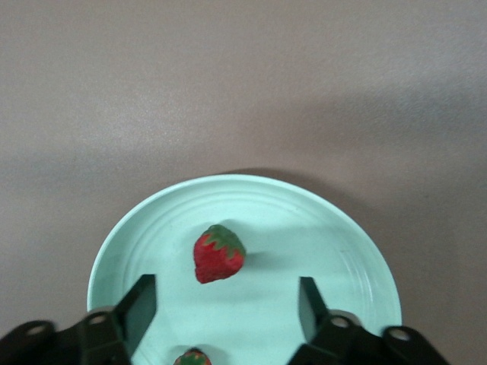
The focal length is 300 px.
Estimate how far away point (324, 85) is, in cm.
17.4
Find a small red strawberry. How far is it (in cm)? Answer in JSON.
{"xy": [218, 251], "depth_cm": 17.7}
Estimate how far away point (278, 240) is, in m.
0.191
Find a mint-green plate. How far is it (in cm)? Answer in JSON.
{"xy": [240, 318], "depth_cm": 20.6}
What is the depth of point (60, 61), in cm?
18.6
